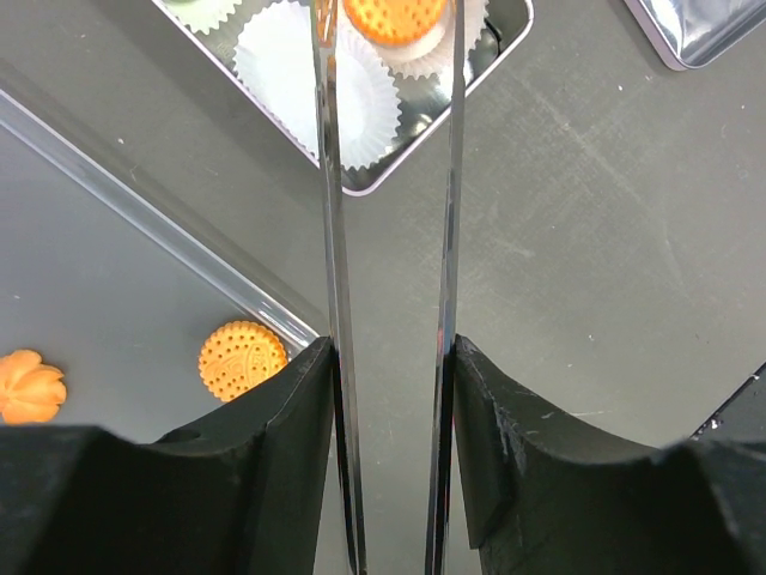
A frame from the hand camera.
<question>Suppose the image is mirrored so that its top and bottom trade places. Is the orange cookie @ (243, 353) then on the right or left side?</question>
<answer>left</answer>
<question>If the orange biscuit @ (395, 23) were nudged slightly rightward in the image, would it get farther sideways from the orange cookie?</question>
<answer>yes</answer>
